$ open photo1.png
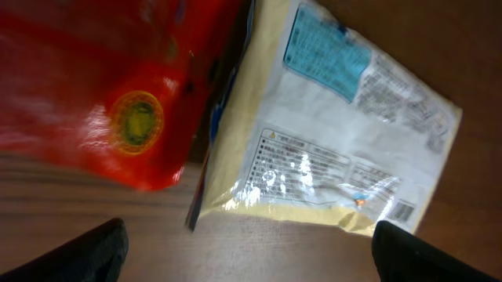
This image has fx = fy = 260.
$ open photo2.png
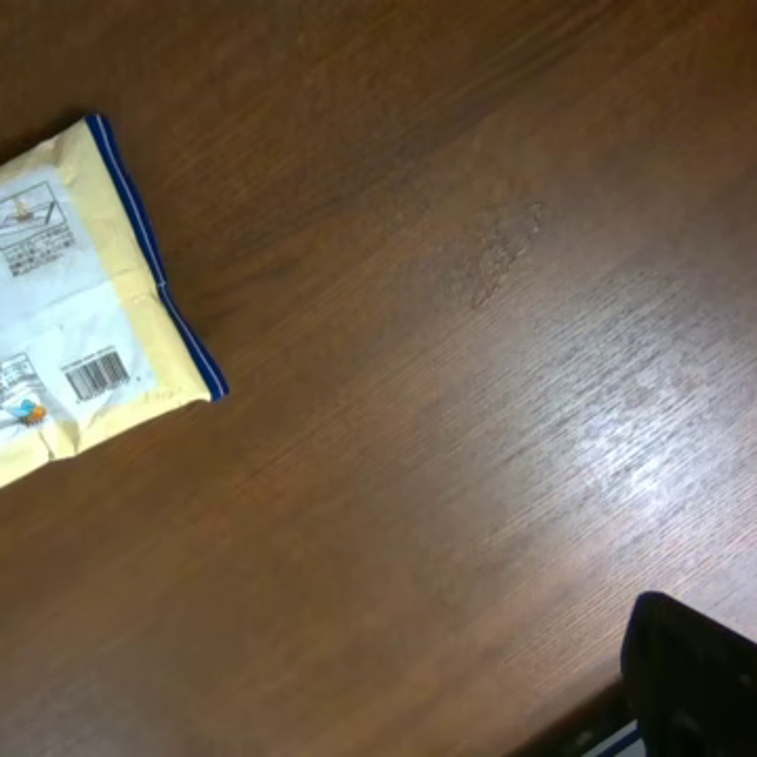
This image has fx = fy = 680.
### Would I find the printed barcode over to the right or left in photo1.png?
right

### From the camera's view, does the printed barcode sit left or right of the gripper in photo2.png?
left

